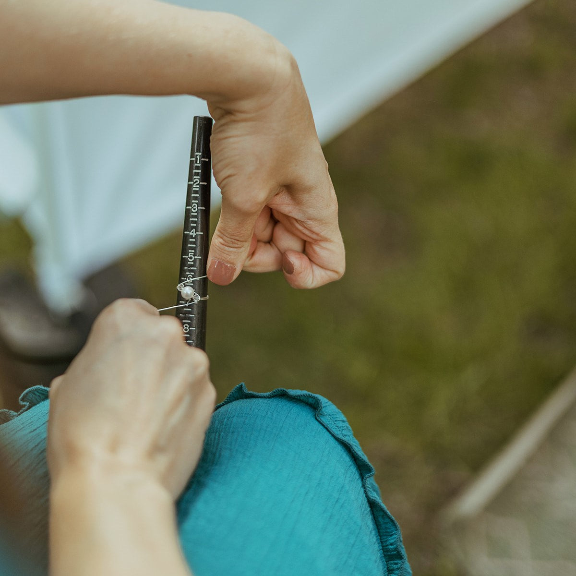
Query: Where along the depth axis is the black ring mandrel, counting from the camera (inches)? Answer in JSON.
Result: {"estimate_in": 19.7}
